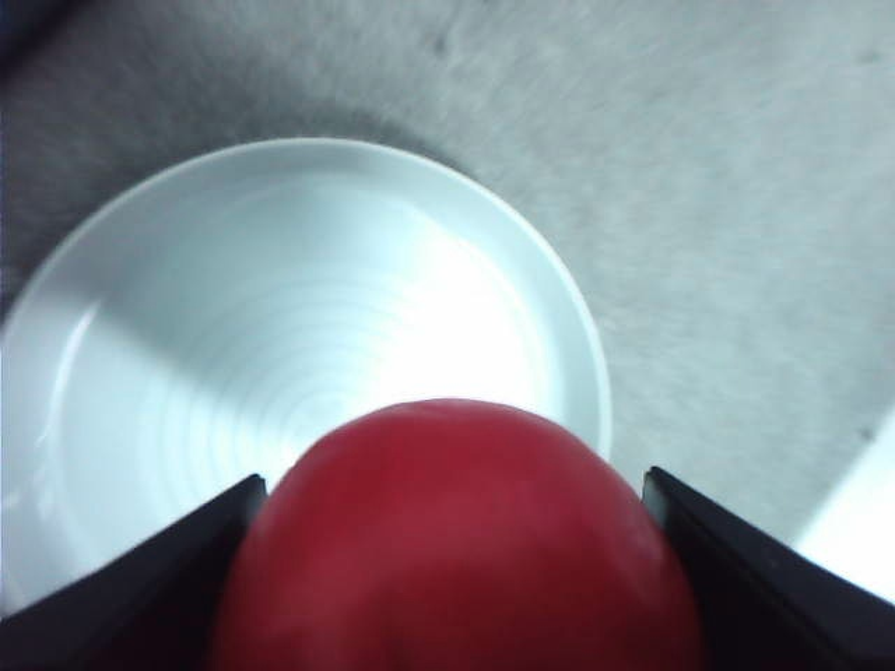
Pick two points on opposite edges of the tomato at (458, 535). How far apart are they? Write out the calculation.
Actual size ≈ 6.2 cm
Edges: (248, 535), (662, 535)
Size in the image = 662 − 248 = 414 px
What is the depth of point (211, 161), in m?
0.18
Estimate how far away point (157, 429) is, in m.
0.19
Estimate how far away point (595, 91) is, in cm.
22.2
